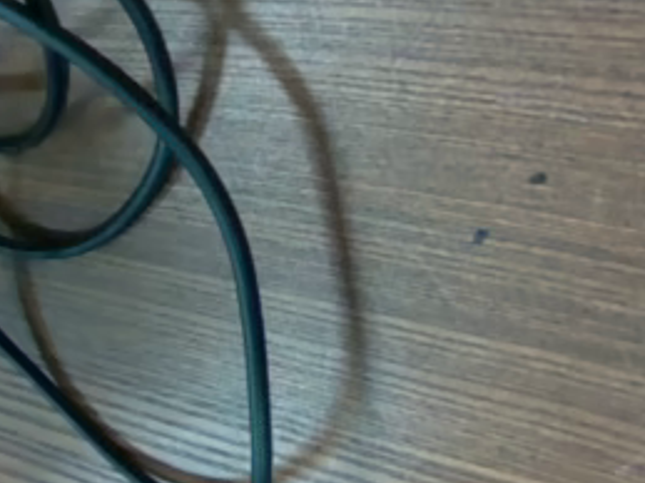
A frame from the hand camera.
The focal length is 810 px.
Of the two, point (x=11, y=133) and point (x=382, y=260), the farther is point (x=11, y=133).
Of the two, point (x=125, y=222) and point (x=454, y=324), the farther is point (x=125, y=222).
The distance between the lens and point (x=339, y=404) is 22 centimeters.
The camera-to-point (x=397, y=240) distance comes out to 21 centimeters.
